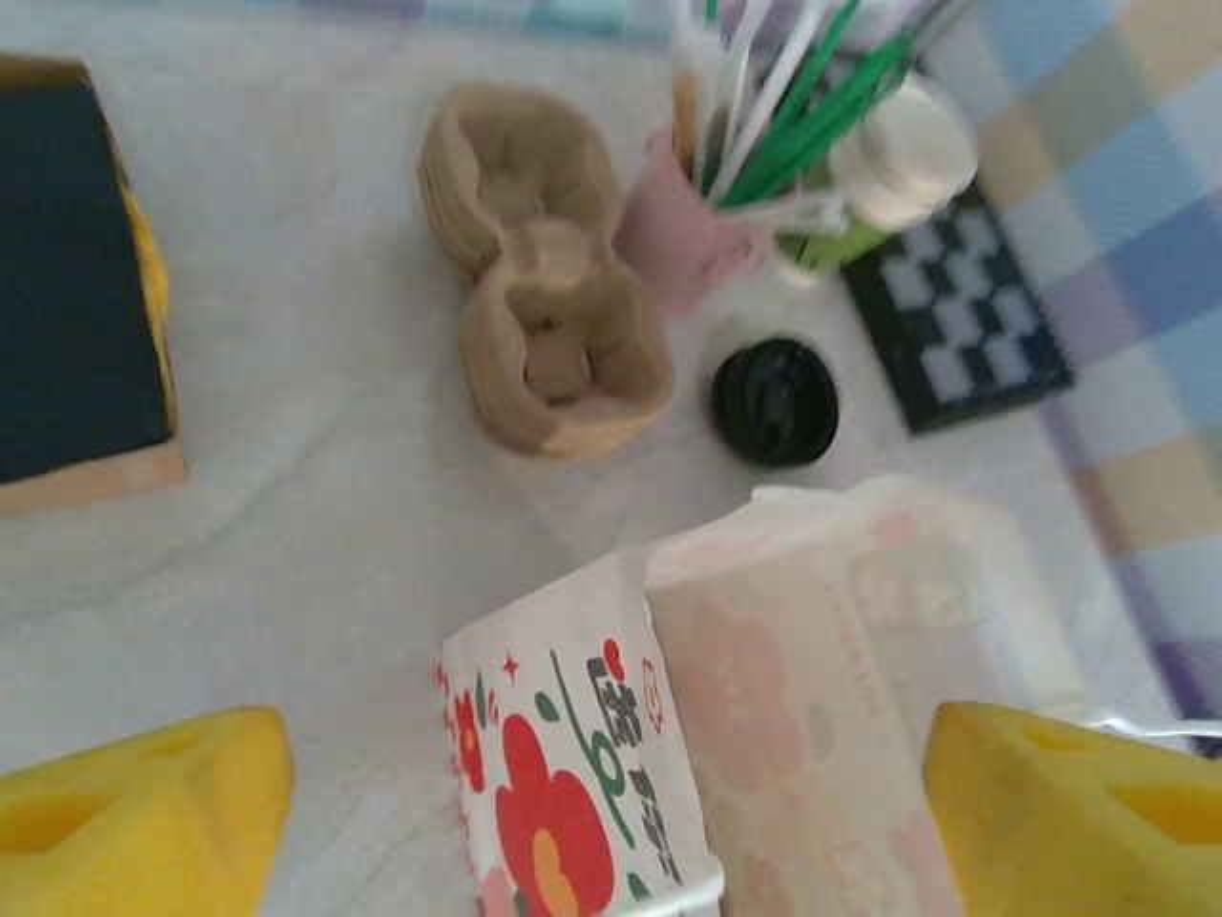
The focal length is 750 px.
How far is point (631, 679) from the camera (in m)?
0.191
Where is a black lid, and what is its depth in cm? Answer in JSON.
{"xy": [774, 390], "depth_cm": 51.9}
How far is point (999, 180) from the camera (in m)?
0.746
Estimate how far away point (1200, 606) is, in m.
0.662
